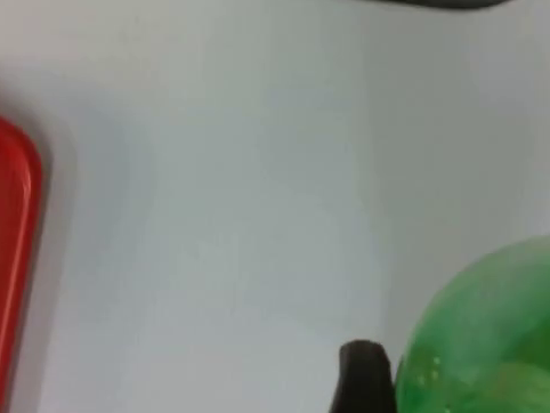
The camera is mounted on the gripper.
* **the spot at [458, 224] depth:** 303 millimetres
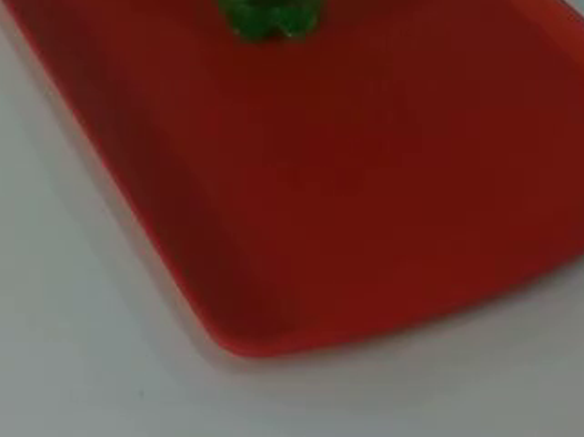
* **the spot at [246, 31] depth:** 580 millimetres
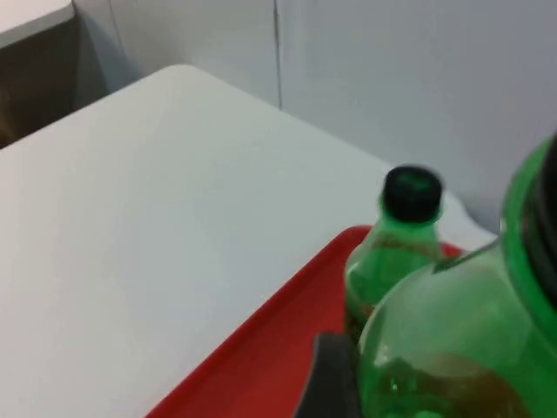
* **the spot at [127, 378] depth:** 459 millimetres
